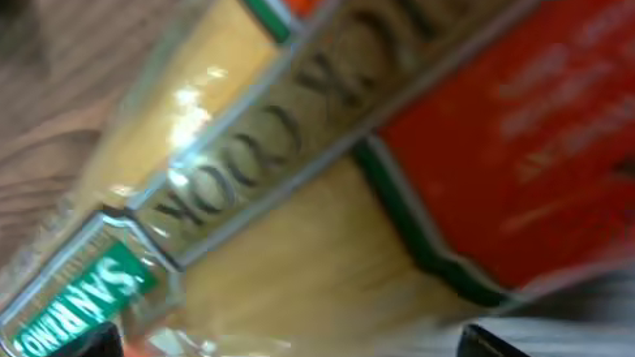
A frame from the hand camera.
Seen from the camera, the spot at pixel column 170, row 219 lies at a depth of 82 mm.
The spot at pixel column 170, row 219 and the spot at pixel column 215, row 196 are 13 mm apart.
Measured from the camera, the farther of the spot at pixel column 612, row 328 and the spot at pixel column 114, row 56 is the spot at pixel column 114, row 56.
